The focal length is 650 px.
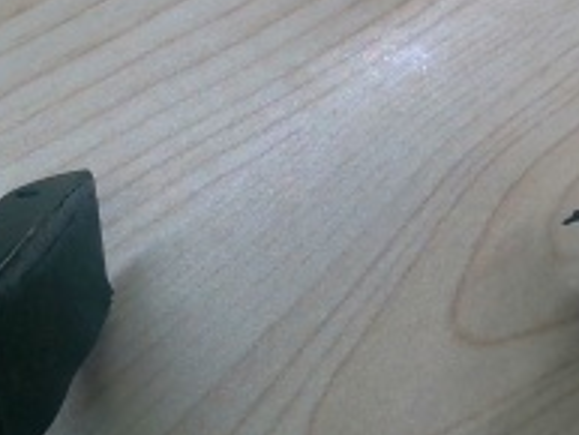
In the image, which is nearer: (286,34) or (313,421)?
(313,421)

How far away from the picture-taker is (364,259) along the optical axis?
0.106 metres

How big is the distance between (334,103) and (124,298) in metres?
0.050

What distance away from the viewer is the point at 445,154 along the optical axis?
114 mm

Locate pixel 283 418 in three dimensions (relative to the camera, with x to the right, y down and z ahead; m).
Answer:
(-0.001, 0.030, 0.096)

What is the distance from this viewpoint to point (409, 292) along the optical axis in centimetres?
10.4

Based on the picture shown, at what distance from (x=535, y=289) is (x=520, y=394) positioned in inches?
0.68

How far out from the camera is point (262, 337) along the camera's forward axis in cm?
10.1

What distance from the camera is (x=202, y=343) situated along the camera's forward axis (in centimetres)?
10.1

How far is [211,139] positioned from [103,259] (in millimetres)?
29

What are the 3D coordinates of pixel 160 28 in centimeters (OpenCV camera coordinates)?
(-2.5, -3.6, 12.7)

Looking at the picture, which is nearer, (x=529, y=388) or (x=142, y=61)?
(x=529, y=388)

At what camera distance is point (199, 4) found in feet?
0.425

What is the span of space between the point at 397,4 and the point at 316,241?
5.4cm

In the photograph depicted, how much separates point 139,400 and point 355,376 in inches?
1.28

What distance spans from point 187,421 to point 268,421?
0.039ft

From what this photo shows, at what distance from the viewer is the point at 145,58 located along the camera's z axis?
0.124m

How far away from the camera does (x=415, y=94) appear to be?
12.0 centimetres

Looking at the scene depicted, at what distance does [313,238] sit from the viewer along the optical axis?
0.108 metres

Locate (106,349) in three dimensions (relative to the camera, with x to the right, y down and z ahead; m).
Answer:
(-0.028, 0.020, 0.101)
